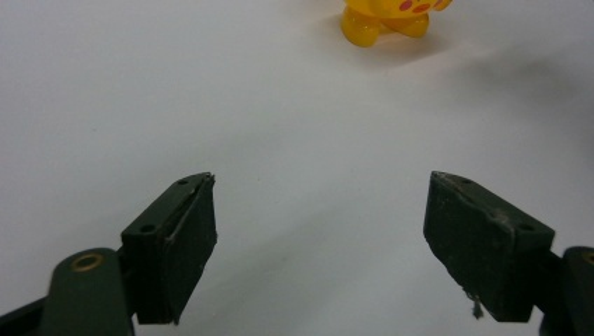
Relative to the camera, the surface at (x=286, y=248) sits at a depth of 15 cm.
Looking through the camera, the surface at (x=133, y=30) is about 22 cm away.
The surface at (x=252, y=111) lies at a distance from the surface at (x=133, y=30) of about 11 cm.
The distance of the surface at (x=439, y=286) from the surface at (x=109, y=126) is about 20 cm.
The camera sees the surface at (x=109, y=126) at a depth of 17 cm.
